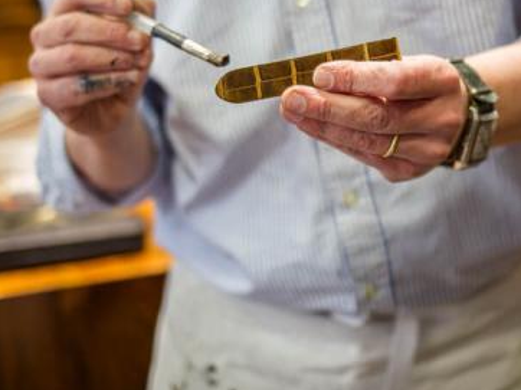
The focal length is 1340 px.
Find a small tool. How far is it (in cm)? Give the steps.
Position in the image: (176, 39)
Endpoints: (128, 16), (228, 64)
Size in the image = √((228 − 128)² + (64 − 16)²) = 111 px
True size ≈ 7.4 cm
Depth = focal length × true size / size in the image = 1340 × 7.4 / 111 = 89.3 cm
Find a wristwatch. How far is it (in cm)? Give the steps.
Position in the image: (474, 120)
Endpoints: (469, 166), (472, 68)
Size in the image = √((472 − 469)² + (166 − 68)²) = 98 px
True size ≈ 6.3 cm
Depth = focal length × true size / size in the image = 1340 × 6.3 / 98 = 86.1 cm
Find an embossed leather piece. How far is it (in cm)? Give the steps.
Position in the image: (295, 71)
Endpoints: (215, 91), (396, 43)
Size in the image = √((396 − 215)² + (91 − 43)²) = 187 px
True size ≈ 11.5 cm
Depth = focal length × true size / size in the image = 1340 × 11.5 / 187 = 82.4 cm
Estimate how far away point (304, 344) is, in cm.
107.1
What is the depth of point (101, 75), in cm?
96.5
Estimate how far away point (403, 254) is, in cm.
101.5
